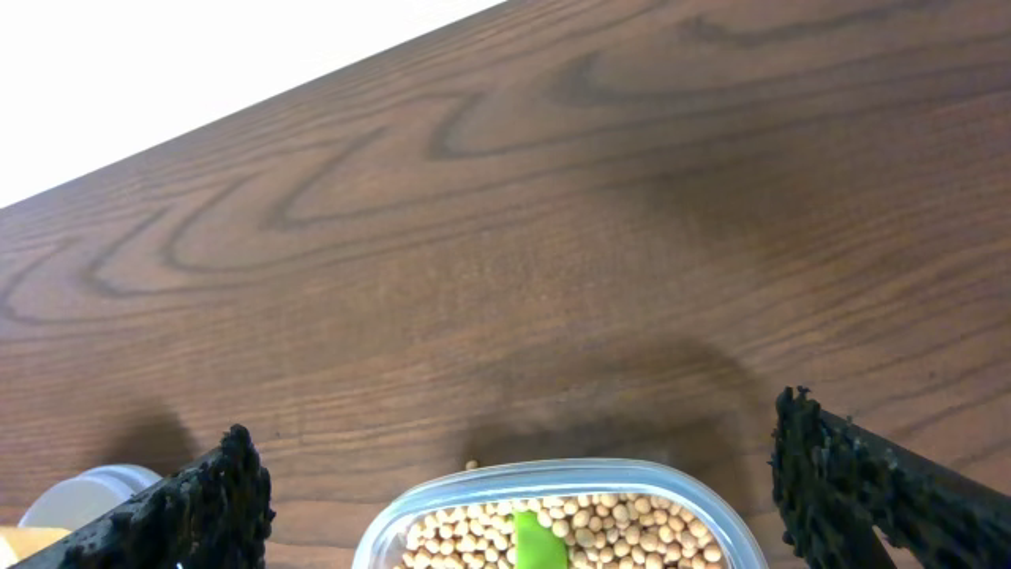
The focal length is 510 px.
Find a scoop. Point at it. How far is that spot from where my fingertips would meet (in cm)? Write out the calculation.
Where the fingertips would meet: at (499, 470), depth ≈ 9.5 cm
Scoop: at (531, 539), depth ≈ 21.6 cm
Ahead = object depth − fingertip depth = 21.6 − 9.5 = 12.1 cm
Right of the fingertips ≈ 1.3 cm
Down from the fingertips ≈ 7.5 cm
Total distance = √(ahead² + right² + down²) = √(12.1² + 1.3² + 7.5²) = 14.3 cm
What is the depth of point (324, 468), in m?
0.310
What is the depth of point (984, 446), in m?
0.210
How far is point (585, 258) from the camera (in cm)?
28.6
